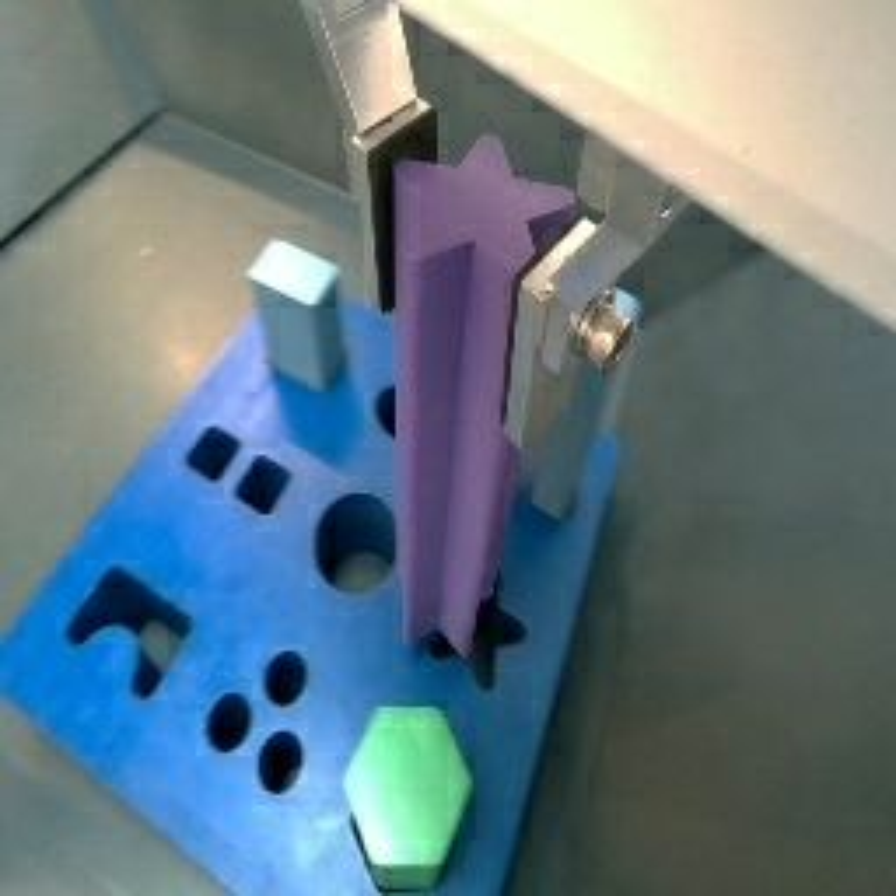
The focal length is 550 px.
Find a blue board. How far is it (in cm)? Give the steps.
Pixel: (215, 547)
Opposite edges: (110, 499), (543, 729)
Size in the image = sqrt((543 - 110)^2 + (729 - 499)^2) = 490 px
True size ≈ 22.8 cm
Depth = focal length * true size / size in the image = 550 * 22.8 / 490 = 25.6 cm
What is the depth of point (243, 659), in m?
0.243
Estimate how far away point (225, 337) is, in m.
0.397
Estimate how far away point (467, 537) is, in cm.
17.8
